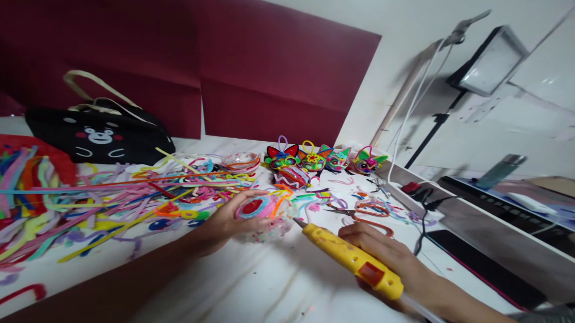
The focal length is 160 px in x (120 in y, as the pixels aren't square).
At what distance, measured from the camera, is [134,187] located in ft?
1.054

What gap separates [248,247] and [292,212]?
122 millimetres

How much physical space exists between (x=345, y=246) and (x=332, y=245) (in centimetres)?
1.3

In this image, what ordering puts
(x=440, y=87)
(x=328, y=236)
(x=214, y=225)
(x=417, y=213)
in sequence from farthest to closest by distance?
(x=440, y=87)
(x=417, y=213)
(x=214, y=225)
(x=328, y=236)

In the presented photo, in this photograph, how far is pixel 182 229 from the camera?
0.916 feet

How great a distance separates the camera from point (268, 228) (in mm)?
210

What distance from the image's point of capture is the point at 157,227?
268 mm

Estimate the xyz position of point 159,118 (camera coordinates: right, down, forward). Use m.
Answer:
(-0.385, -0.168, 0.518)

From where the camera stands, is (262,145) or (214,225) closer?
(214,225)

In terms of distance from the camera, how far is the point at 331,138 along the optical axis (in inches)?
25.50

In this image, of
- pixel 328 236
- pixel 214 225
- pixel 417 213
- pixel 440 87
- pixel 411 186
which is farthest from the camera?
pixel 440 87

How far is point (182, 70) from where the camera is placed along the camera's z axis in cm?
49.8

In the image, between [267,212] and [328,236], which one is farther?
[267,212]

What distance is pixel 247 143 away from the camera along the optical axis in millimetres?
616

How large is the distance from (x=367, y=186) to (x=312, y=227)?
423mm

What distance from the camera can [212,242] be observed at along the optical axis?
197 millimetres

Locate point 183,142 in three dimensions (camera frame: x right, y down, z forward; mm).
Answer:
(-368, -89, 601)

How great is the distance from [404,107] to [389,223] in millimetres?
574

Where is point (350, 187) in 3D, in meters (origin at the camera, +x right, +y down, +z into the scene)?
(0.209, 0.112, 0.500)

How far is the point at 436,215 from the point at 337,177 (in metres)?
0.296

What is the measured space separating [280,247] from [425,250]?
0.289 meters

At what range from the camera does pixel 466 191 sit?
79.1cm

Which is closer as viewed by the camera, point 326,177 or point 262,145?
point 326,177
